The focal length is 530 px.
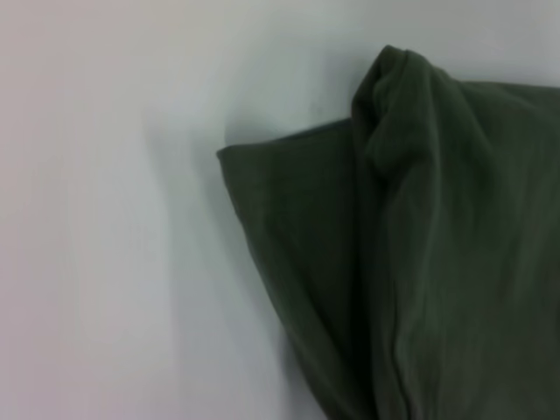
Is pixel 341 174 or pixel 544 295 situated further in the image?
pixel 544 295

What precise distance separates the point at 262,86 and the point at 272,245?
5.7 centimetres

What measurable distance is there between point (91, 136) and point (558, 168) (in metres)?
0.190

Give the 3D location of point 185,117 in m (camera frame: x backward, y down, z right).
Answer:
(-0.178, -0.032, -0.029)

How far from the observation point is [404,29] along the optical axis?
21.7cm

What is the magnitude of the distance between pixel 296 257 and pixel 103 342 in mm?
69

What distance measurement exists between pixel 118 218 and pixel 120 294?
0.078 feet

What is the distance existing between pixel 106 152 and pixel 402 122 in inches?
3.88

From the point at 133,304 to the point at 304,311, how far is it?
58 mm

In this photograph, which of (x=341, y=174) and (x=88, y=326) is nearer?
(x=88, y=326)

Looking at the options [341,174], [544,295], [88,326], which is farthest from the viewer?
[544,295]

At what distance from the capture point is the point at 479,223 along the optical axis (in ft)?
0.705

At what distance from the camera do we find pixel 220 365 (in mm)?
179

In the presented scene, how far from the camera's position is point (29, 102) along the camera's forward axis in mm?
159

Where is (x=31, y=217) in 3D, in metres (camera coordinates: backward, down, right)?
(-0.158, 0.001, -0.071)

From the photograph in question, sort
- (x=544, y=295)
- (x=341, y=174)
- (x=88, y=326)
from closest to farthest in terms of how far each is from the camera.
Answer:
1. (x=88, y=326)
2. (x=341, y=174)
3. (x=544, y=295)

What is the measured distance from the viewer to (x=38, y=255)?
0.518 ft

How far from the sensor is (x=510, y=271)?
224 mm

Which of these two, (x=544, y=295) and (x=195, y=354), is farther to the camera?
(x=544, y=295)

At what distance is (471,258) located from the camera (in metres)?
0.215

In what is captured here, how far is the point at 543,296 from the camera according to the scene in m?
0.233

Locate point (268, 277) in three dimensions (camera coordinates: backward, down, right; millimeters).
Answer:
(-183, 22, -2)

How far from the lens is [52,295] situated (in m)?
0.159
